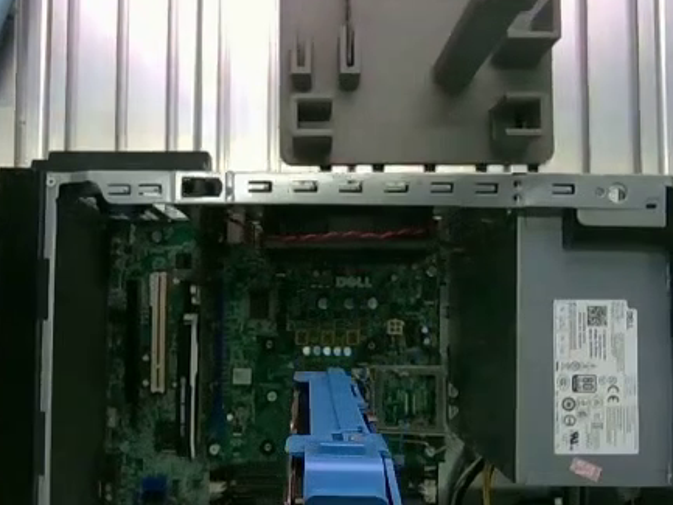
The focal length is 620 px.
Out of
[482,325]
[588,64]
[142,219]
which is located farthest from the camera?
[588,64]

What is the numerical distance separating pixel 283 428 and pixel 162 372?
3.79 inches

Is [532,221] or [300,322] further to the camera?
[300,322]

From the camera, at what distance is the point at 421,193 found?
0.305m

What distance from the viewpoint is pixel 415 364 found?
448mm

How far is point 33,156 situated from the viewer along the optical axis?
0.469 m

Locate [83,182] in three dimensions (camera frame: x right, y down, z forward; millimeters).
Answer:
(-125, -35, 299)

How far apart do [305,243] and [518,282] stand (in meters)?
0.110

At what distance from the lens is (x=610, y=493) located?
1.339 ft

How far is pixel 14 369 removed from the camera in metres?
0.285

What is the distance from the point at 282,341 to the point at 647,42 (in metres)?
0.367

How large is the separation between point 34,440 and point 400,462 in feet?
0.838

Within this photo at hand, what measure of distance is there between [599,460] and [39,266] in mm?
294

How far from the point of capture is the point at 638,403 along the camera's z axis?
0.314 meters

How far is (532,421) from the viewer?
12.23 inches

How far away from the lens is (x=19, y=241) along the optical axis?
291 millimetres

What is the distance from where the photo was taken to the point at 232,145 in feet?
1.574

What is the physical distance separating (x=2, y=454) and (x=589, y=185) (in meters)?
0.313

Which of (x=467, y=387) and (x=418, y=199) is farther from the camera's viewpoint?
(x=467, y=387)

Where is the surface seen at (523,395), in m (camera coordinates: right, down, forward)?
(0.094, 0.072, 0.312)

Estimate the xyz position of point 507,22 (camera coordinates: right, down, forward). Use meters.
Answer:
(0.101, -0.137, 0.382)

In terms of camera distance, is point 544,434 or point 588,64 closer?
point 544,434

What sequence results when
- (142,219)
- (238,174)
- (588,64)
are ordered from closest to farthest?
(238,174) < (142,219) < (588,64)
